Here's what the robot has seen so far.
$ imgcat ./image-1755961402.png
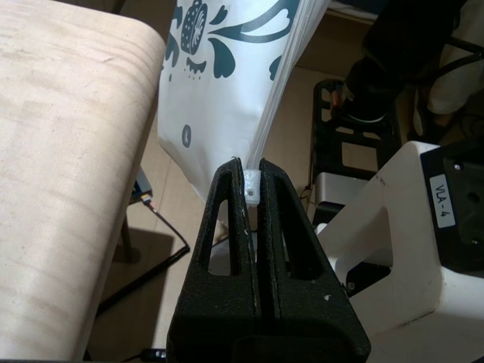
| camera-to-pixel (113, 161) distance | 28 centimetres |
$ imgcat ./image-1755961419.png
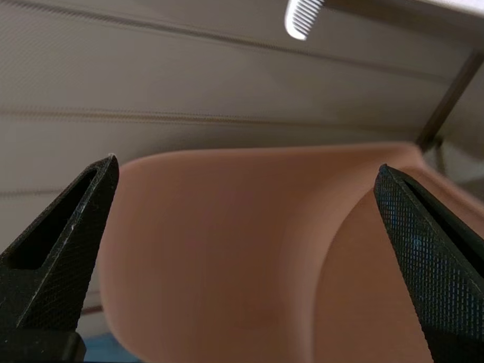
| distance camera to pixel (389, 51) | 63 centimetres |
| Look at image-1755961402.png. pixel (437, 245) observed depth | 24 centimetres |
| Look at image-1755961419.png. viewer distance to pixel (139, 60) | 41 centimetres |
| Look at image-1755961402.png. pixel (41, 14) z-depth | 33 centimetres |
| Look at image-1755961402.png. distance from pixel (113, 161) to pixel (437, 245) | 25 centimetres |
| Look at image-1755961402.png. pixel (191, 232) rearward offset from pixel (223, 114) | 92 centimetres |
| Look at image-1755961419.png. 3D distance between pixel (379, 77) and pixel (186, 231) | 47 centimetres |
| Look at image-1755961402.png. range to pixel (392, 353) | 30 centimetres |
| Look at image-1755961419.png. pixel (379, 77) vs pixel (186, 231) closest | pixel (186, 231) |
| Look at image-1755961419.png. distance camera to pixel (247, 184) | 49 centimetres |
